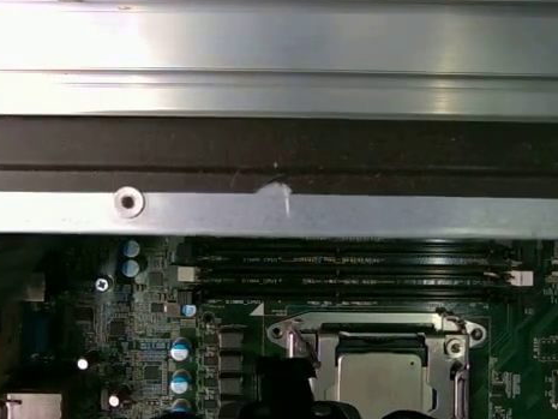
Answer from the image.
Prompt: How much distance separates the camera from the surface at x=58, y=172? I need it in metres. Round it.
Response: 0.07 m

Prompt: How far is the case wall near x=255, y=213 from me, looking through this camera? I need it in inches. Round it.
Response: 3 in

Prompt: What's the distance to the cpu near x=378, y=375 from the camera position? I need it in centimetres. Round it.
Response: 22 cm

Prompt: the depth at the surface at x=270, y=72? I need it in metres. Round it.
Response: 0.24 m

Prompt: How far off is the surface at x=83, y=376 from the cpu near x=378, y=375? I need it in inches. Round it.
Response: 5 in

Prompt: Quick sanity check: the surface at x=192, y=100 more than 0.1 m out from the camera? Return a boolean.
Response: true

